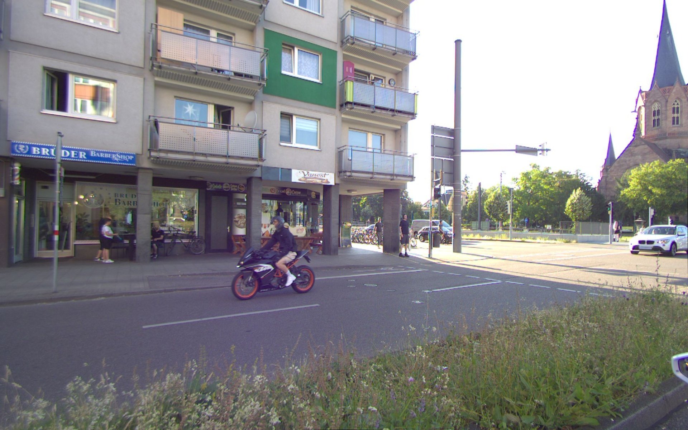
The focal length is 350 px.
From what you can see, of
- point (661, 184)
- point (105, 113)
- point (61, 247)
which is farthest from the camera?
point (661, 184)

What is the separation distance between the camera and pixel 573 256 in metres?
16.6

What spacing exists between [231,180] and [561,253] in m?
16.2

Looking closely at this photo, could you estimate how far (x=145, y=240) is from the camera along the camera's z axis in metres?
11.9

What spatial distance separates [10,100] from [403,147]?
14.6 meters

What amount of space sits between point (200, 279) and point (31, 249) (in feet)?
28.2

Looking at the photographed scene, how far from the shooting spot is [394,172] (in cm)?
1784

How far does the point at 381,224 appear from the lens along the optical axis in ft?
58.7

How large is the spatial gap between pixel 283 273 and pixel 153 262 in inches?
247

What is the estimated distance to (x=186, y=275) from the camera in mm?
9541

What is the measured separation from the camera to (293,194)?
58.7 ft

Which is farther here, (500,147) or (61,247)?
(500,147)

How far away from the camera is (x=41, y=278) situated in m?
8.31

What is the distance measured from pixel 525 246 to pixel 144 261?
21277 mm

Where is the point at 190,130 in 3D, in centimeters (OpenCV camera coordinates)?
(-522, -281, 1180)

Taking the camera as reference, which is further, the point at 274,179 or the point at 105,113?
the point at 274,179

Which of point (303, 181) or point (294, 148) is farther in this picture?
point (303, 181)

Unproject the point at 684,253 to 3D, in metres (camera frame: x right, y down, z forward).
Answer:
(16.39, 1.69, 17.12)

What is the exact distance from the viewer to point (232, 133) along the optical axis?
517 inches

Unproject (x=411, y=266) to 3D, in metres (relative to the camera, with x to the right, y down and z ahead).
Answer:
(2.27, 1.64, 12.24)

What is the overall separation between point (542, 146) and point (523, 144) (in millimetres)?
1621

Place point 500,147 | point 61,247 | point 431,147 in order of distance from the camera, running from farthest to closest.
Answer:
point 500,147, point 431,147, point 61,247

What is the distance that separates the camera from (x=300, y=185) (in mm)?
17854
